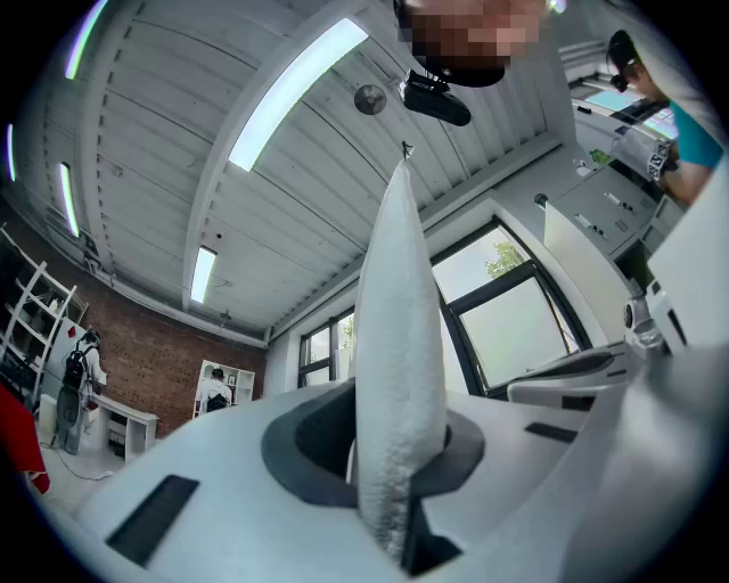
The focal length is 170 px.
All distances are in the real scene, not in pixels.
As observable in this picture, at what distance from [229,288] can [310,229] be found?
1764 millimetres

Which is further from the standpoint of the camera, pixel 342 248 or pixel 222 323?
pixel 222 323

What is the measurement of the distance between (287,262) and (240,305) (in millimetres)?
1518

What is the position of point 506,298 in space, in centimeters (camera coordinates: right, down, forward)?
(115.3, 5.1, 119.0)

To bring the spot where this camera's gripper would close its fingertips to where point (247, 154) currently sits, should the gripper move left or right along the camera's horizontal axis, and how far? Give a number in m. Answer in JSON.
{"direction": "left", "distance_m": 0.803}

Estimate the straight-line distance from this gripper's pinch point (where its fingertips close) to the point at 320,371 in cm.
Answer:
276.3

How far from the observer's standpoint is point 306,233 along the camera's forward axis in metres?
1.75

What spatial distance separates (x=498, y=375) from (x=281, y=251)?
7.965 feet

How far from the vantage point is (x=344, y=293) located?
2.21 metres

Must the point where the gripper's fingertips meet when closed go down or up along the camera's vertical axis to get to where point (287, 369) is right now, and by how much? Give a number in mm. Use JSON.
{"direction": "down", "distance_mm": 1236}

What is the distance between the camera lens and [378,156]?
4.001 feet

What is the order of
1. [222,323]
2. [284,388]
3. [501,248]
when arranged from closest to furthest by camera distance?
[501,248], [284,388], [222,323]

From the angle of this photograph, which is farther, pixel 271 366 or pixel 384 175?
pixel 271 366

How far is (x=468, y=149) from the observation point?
1.15 meters

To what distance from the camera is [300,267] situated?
6.983 ft

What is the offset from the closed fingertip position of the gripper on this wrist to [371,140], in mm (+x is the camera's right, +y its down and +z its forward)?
(37, -1272, 1001)

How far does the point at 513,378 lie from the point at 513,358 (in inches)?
5.94

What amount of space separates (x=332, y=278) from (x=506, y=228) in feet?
6.92

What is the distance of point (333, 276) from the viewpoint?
2323 mm

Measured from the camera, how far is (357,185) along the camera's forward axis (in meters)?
1.40

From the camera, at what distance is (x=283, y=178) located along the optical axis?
1.26m

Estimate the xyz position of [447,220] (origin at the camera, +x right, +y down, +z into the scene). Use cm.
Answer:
(77.7, -69.8, 149.6)

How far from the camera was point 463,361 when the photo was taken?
1.18 meters

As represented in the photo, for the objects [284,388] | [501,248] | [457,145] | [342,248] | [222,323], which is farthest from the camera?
[222,323]

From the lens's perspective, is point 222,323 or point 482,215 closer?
point 482,215

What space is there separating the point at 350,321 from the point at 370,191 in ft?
5.65

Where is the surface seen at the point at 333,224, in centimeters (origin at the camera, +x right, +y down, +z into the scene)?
(-34.4, -70.9, 170.7)
